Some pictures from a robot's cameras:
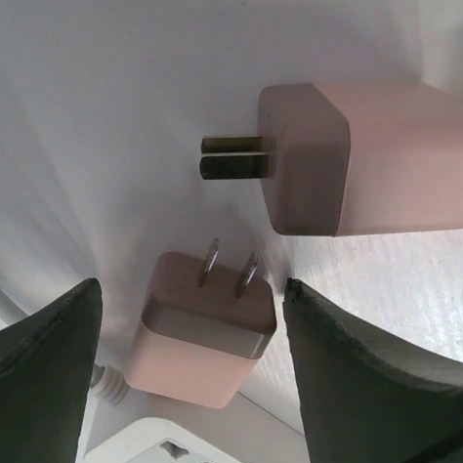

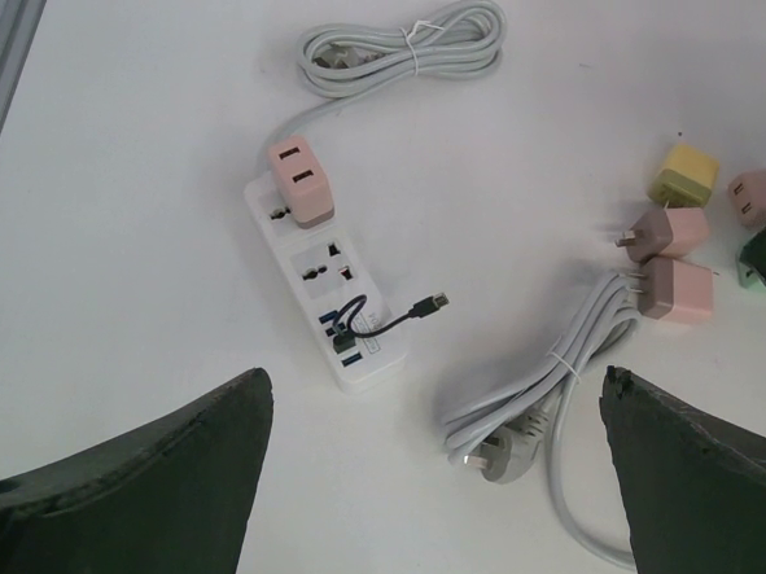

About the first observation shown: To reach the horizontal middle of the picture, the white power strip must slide right.
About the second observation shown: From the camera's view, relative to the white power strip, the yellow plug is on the right.
